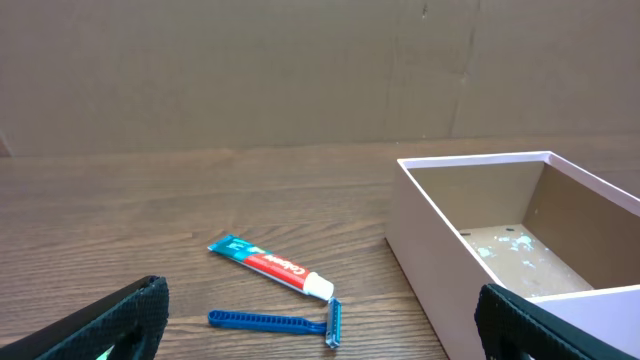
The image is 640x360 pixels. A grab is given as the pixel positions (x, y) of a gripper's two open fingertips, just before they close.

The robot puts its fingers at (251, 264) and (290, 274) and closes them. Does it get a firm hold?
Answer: No

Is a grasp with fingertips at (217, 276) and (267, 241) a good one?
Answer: Yes

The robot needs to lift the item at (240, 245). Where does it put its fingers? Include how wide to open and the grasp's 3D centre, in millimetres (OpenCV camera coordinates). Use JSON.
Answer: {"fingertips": [[260, 295], [282, 249]], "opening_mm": 66, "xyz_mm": [-50, 91, 330]}

